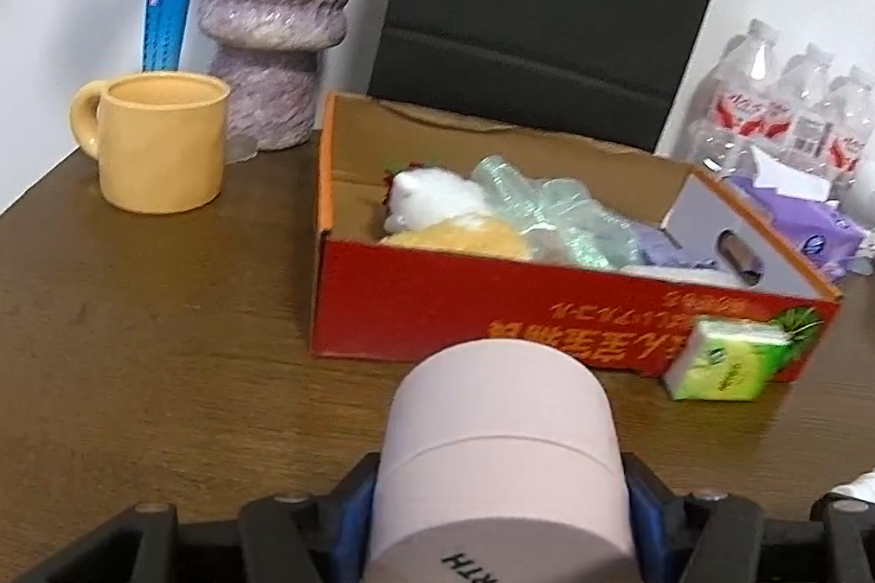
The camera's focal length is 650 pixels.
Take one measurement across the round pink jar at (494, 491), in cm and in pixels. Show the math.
Real size ≈ 4.7 cm
Endpoints: (375, 491), (627, 491)
Apparent size = 627 - 375 = 252 px
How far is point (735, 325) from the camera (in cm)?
35.7
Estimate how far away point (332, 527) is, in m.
0.102
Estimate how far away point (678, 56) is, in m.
0.500
